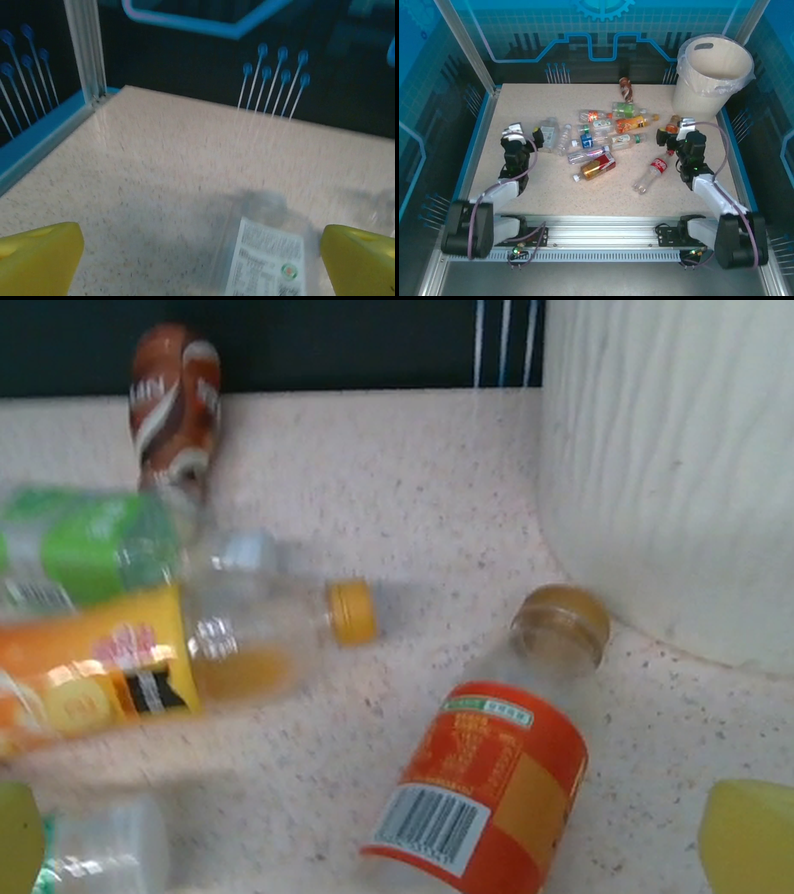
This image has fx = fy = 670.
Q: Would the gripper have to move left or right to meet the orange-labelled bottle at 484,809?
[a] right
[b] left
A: a
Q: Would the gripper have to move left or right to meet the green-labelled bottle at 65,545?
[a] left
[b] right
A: a
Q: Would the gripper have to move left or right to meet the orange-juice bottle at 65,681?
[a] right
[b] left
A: b
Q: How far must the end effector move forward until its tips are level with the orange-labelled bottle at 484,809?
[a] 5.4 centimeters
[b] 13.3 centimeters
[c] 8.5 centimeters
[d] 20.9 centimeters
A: c
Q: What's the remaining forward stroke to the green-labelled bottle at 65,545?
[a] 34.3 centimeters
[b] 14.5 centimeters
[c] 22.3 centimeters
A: c
